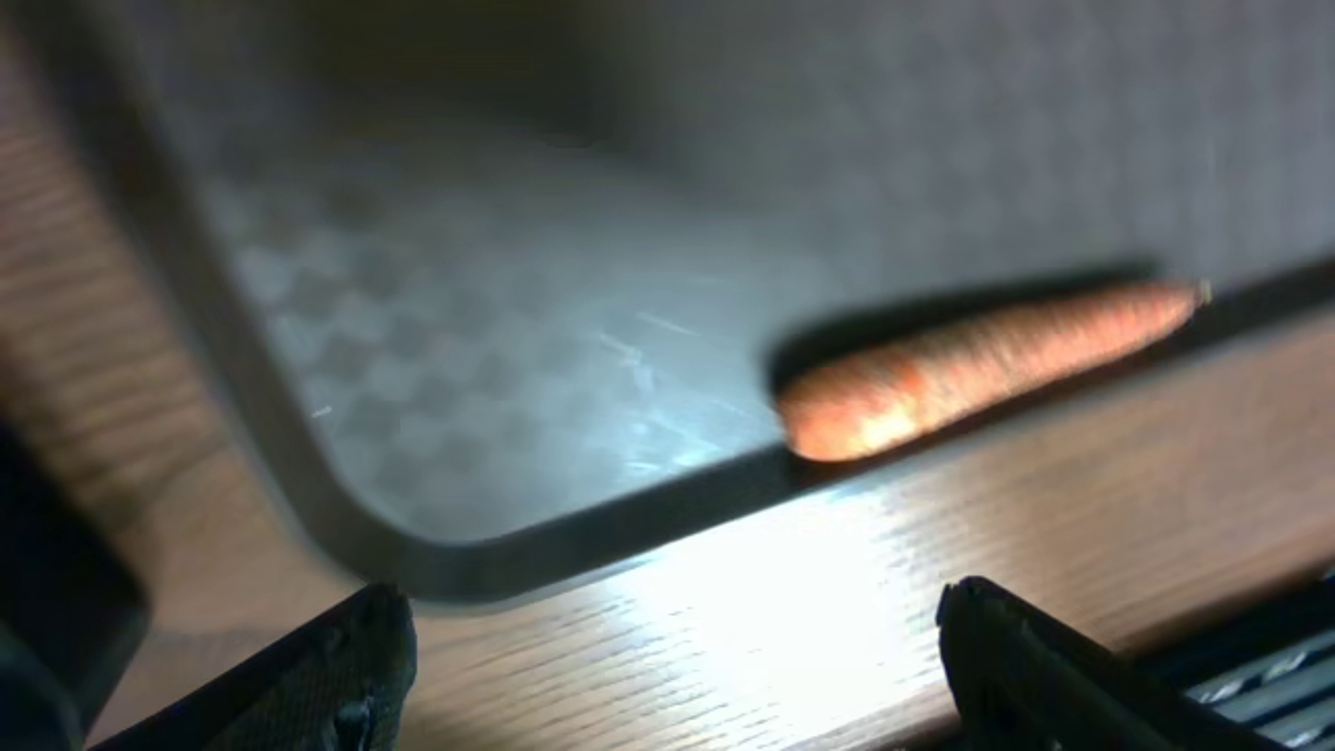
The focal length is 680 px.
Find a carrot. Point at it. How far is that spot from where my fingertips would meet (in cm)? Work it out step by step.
Where the fingertips would meet: at (666, 616), depth ≈ 9.5 cm
Carrot: at (891, 393), depth ≈ 18.0 cm
Ahead = object depth − fingertip depth = 18.0 − 9.5 = 8.5 cm
Right of the fingertips ≈ 5.9 cm
Down from the fingertips ≈ -2.9 cm
Distance = √(ahead² + right² + down²) = √(8.5² + 5.9² + (-2.9)²) = 10.7 cm
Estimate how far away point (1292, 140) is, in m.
0.197
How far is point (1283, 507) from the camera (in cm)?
24.2
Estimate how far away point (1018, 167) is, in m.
0.188
